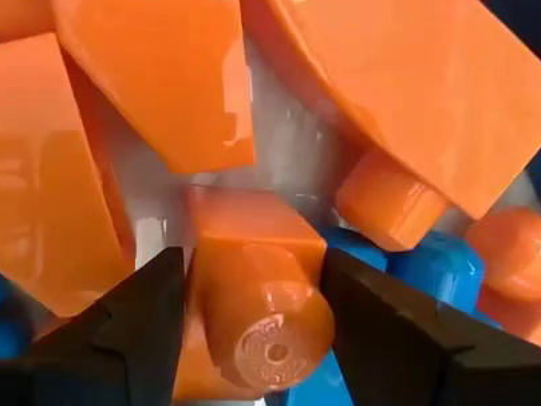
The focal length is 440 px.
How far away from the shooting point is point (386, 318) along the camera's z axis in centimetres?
7.7

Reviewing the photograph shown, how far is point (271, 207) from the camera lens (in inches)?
4.74

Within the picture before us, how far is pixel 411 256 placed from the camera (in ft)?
0.434

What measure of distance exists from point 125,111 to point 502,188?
3.91 inches

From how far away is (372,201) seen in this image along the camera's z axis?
0.400ft

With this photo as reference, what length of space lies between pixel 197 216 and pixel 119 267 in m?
0.022

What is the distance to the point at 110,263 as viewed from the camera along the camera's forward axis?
99 mm

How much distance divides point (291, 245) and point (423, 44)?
0.056 metres

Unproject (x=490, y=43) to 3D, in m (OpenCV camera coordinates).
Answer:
(0.052, -0.038, 0.111)

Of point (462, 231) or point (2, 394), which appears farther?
point (462, 231)

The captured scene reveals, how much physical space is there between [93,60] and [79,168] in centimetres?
2.3

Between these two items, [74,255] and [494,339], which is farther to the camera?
[74,255]

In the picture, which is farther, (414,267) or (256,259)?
(414,267)

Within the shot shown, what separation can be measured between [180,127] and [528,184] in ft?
0.410

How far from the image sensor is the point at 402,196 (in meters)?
0.120

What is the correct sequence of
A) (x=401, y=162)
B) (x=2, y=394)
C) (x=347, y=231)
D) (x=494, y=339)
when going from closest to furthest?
1. (x=2, y=394)
2. (x=494, y=339)
3. (x=401, y=162)
4. (x=347, y=231)

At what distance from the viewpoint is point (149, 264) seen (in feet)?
0.298

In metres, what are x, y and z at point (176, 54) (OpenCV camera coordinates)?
(-0.020, -0.032, 0.090)

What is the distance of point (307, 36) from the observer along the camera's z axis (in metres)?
0.098

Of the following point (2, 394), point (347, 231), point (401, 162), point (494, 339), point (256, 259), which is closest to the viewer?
point (2, 394)

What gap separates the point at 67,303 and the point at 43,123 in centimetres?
4.4

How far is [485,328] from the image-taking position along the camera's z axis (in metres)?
0.071

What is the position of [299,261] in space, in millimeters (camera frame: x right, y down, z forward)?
(6, 13, 101)
